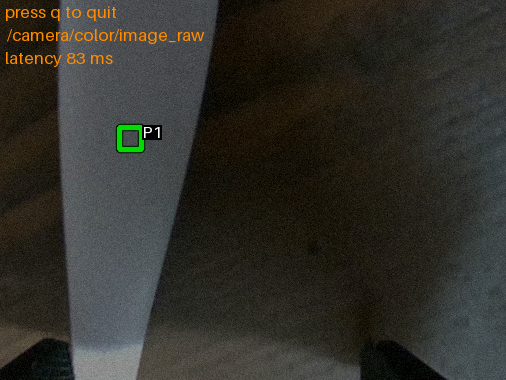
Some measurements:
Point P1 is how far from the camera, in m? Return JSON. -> {"value_m": 0.083}
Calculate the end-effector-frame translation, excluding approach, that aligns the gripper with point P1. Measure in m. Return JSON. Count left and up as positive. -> {"left_m": 0.012, "up_m": 0.043}
